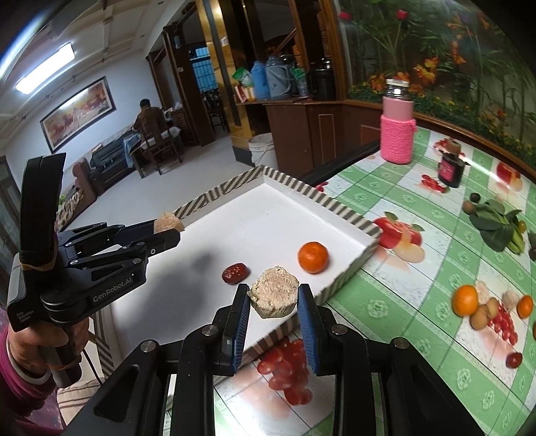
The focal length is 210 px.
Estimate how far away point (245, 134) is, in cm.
195.7
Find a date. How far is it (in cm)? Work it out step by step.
Location: (235, 273)
Opposite edges: (224, 281), (246, 266)
Size in pixels = √((246 - 224)² + (281 - 266)²) = 27 px
Actual size ≈ 2.9 cm
Distance = focal length · actual size / size in pixels = 210 · 2.9 / 27 = 22.6 cm
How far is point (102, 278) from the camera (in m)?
0.10
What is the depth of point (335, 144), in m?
1.33
